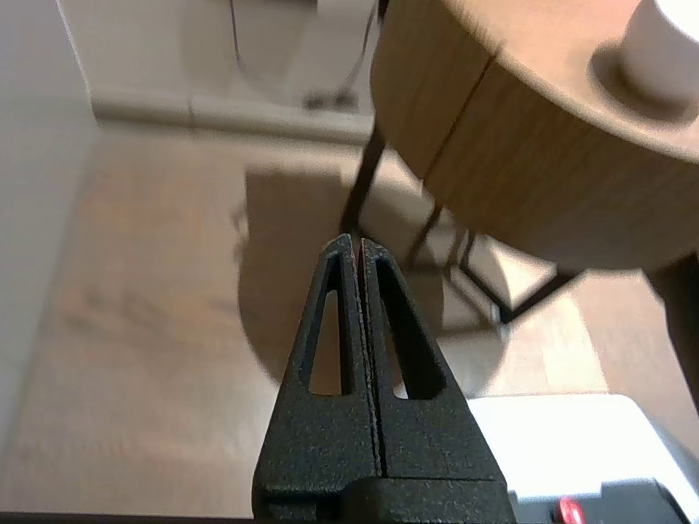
depth to pixel column 63, row 500: 706 mm.
distance pixel column 63, row 500 to pixel column 336, row 217: 724 mm.
depth of pixel column 422, row 56: 401 mm.
pixel column 194, row 244 to pixel column 568, row 477 dist: 755 mm.
viewer distance to pixel column 426, row 170: 456 mm.
deeper of pixel column 568, row 477 and pixel column 545, row 376: Pixel column 545, row 376.
